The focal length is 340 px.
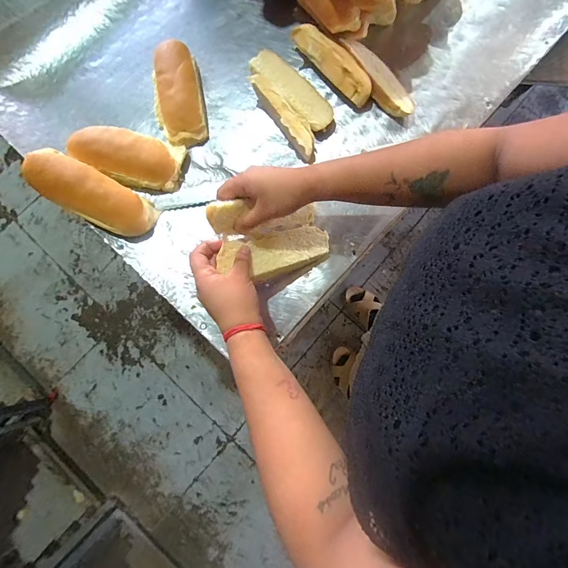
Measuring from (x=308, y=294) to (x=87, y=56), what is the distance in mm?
503

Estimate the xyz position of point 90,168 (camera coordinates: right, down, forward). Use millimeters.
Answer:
(-243, -150, 446)

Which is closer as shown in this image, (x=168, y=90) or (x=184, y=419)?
(x=168, y=90)

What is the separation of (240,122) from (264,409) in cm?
40.6

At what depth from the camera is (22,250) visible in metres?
1.387

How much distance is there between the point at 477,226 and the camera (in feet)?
0.670

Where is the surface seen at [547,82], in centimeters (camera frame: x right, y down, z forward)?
(64.8, -49.4, 73.1)

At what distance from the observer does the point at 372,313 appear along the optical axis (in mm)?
1195

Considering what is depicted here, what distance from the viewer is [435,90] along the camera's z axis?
1.563 feet

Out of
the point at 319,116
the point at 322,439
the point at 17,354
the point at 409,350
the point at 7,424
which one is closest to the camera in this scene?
the point at 409,350

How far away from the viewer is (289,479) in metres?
0.280

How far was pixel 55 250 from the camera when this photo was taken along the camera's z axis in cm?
139.2

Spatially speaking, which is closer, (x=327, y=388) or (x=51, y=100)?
(x=51, y=100)

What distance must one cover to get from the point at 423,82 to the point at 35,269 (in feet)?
4.851

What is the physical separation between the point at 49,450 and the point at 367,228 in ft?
4.181

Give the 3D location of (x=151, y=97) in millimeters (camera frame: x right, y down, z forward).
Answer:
(-196, -282, 506)

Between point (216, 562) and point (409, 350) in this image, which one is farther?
point (216, 562)

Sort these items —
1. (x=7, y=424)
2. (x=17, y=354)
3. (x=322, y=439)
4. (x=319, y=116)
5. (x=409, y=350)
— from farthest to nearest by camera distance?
(x=17, y=354), (x=7, y=424), (x=319, y=116), (x=322, y=439), (x=409, y=350)

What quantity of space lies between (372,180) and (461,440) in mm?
259

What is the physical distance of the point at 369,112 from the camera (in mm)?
478

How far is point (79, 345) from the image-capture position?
1336 mm

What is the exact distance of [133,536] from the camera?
1214mm

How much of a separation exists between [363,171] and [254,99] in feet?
0.842
